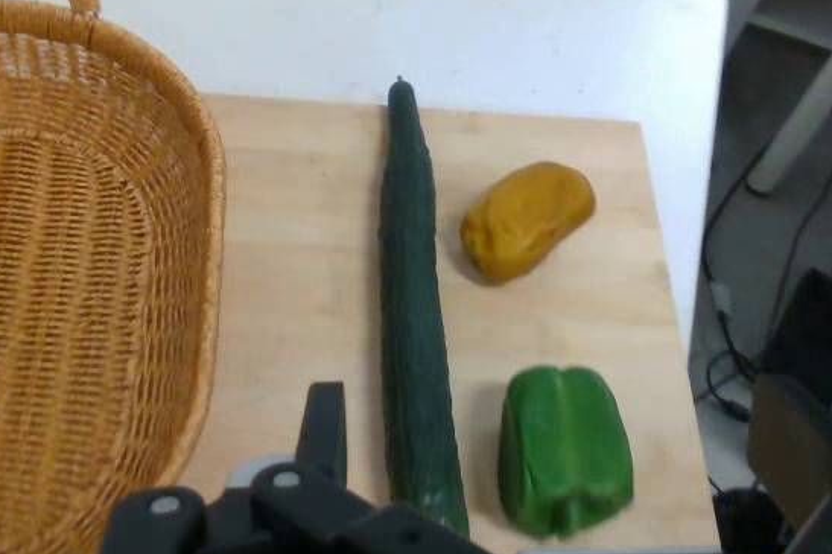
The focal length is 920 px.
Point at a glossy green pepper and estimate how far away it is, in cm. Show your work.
Position in the image: (566, 457)
Edges: (566, 370), (566, 536)
Span in pixels = 536 - 370 = 166 px
Physical span ≈ 8.7 cm
Depth = focal length · physical span / span in pixels = 920 · 8.7 / 166 = 48.2 cm
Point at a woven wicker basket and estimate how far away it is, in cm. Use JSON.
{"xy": [63, 404], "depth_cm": 50.0}
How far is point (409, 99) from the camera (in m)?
0.633
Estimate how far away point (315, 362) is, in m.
0.543
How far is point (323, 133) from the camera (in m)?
0.630
